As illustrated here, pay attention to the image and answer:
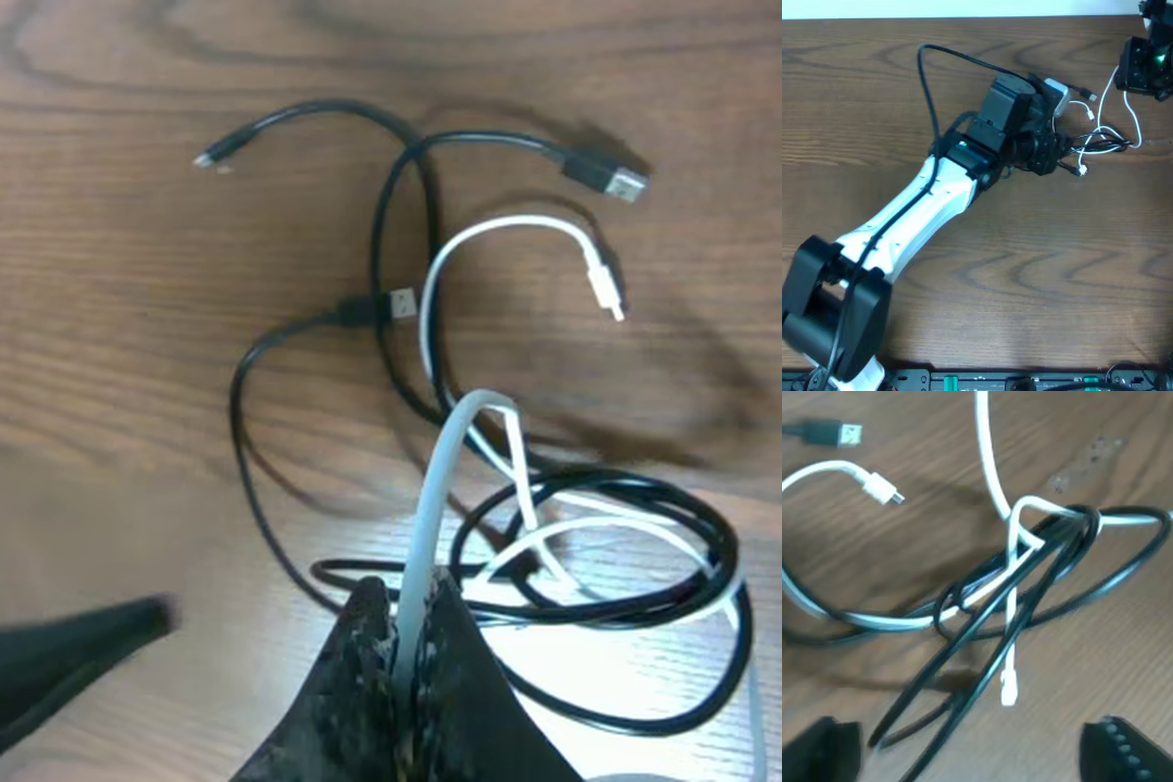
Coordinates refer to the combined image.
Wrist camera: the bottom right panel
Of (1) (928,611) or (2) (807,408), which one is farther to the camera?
(2) (807,408)

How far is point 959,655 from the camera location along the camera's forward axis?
0.266 meters

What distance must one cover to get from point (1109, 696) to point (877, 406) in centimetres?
24.1

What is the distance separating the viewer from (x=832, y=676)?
242mm

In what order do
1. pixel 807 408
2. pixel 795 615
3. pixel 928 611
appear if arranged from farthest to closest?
pixel 807 408 > pixel 928 611 > pixel 795 615

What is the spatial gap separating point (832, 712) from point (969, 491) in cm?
16.1

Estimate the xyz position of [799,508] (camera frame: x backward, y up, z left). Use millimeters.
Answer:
(-268, 45, 104)

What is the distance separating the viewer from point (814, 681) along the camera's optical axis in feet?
0.784

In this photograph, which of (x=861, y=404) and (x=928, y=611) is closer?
(x=928, y=611)

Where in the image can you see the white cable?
(983, 408)

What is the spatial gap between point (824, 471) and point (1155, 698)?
9.83 inches

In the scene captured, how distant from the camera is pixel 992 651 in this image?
0.893 ft

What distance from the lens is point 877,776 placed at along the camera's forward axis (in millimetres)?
232

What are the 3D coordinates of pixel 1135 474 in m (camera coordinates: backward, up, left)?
(-0.355, 0.086, -0.121)

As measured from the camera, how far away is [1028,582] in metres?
0.291

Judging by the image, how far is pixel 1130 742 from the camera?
0.081 m

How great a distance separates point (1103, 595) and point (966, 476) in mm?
121

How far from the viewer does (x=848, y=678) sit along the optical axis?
24.4 cm
